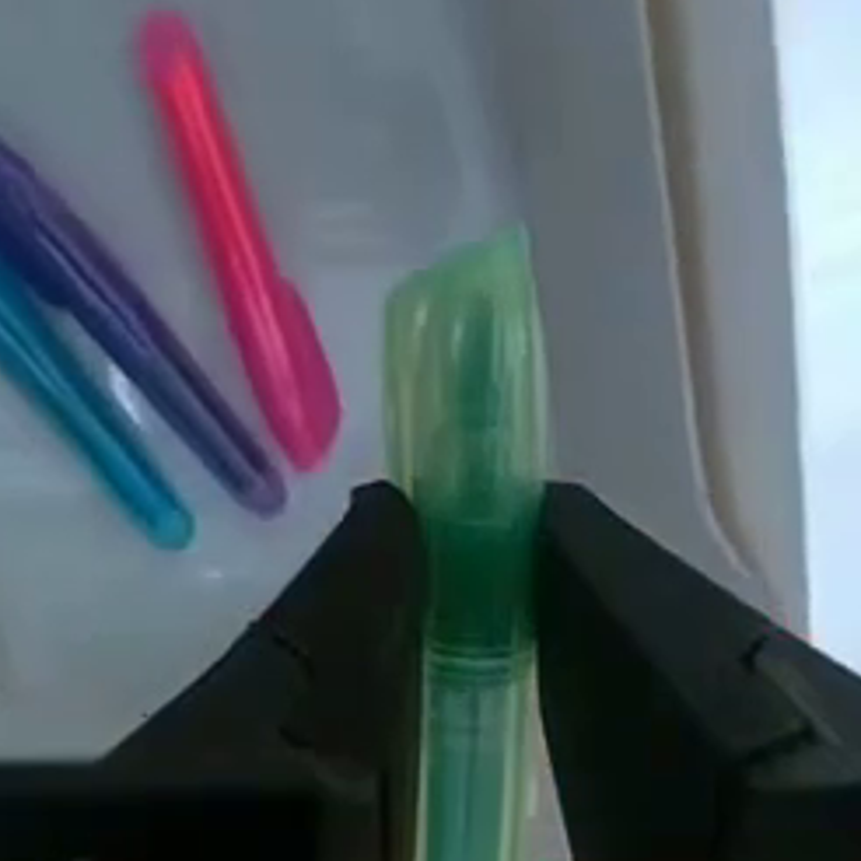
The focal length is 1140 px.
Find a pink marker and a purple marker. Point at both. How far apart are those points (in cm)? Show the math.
Pink marker: at (274, 334), depth ≈ 22.0 cm
Purple marker: at (26, 218), depth ≈ 20.3 cm
Difference across the image ≈ 4.8 cm
Depth difference = 22.0 - 20.3 = 1.7 cm
Total distance = sqrt(difference across the image^2 + depth difference^2) = sqrt(4.8^2 + 1.7^2) = 5.1 cm
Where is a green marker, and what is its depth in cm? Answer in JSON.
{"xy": [467, 449], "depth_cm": 10.3}
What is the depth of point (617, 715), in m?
0.077
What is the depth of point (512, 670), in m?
0.105
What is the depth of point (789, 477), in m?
0.166
